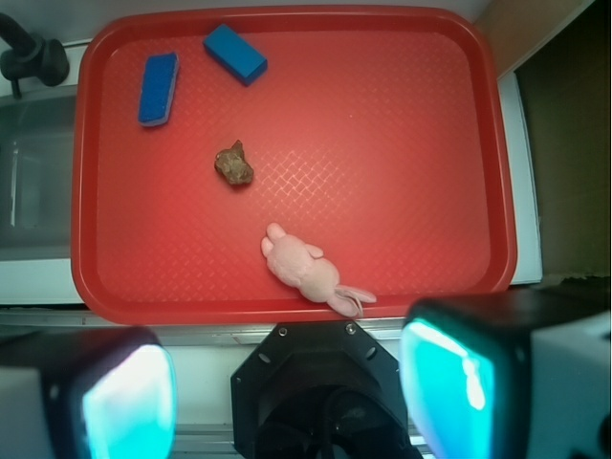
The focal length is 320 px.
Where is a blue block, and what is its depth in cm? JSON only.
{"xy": [236, 54], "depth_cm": 29.9}
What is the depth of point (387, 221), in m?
0.301
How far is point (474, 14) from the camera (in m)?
0.310
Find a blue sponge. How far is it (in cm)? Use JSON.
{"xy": [159, 87], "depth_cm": 29.3}
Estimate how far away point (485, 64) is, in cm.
30.4
